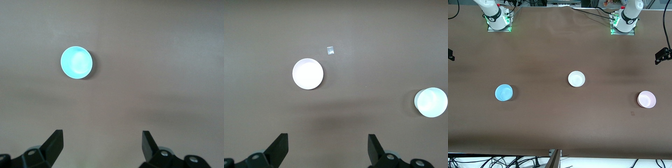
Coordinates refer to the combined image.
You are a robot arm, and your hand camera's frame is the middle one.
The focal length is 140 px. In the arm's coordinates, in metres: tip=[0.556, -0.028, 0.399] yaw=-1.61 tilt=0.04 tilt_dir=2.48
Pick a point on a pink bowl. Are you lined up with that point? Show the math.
Pink bowl: at (308, 73)
Going straight down, the gripper lands at: (337, 88)
Gap right in the picture ≈ -0.117 m
Gap up in the picture ≈ 0.065 m
Picture right, in the arm's axes = (cos(yaw), sin(yaw)) = (cos(-1.61), sin(-1.61)) = (-0.039, -0.999)
Picture up, in the arm's axes = (-sin(yaw), cos(yaw)) = (0.999, -0.039)
Move = gap right × picture right + gap up × picture up = -0.117 × (-0.039, -0.999) + 0.065 × (0.999, -0.039) = (0.069, 0.114) m
Target = tip + move = (0.556, -0.028) + (0.069, 0.114) = (0.625, 0.086) m
Length of the move = √(0.069² + 0.114²) = 0.133 m
Lined up (within 0.02 m)? 0.133 ≥ 0.02, so no
